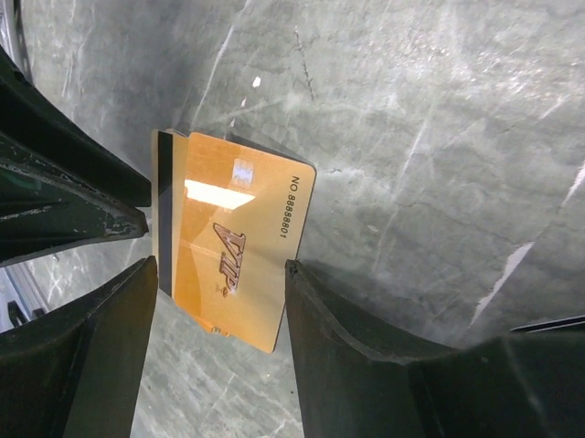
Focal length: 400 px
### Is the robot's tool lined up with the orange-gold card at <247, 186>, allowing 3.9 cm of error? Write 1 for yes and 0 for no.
1

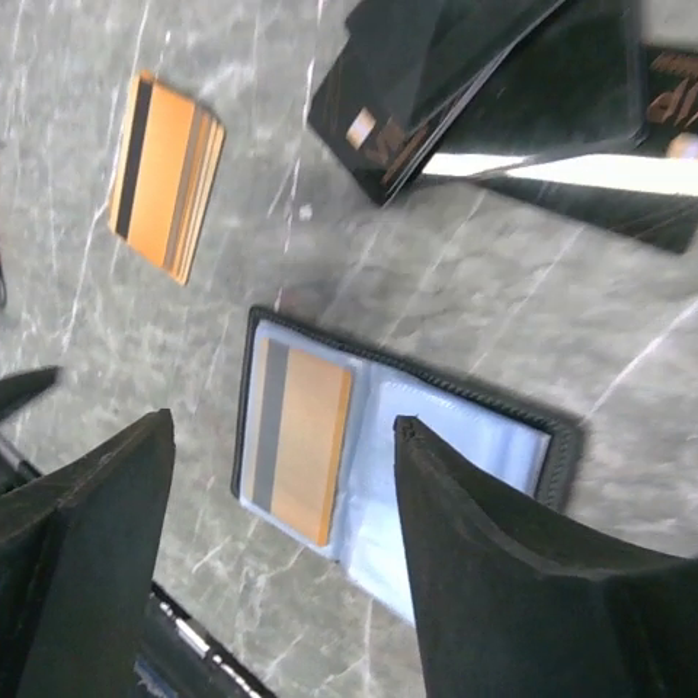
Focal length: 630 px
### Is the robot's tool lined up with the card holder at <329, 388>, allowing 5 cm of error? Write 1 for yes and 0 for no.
0

